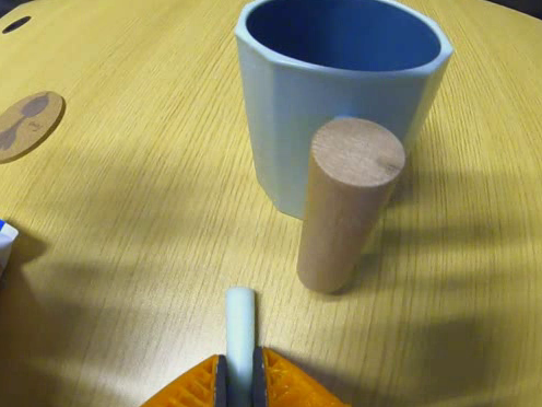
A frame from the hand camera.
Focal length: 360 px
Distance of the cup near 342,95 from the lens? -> About 105 millimeters
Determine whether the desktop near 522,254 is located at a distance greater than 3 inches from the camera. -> Yes
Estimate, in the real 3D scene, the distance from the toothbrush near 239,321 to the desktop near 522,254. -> About 162 millimeters
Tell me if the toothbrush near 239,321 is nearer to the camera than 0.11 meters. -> No
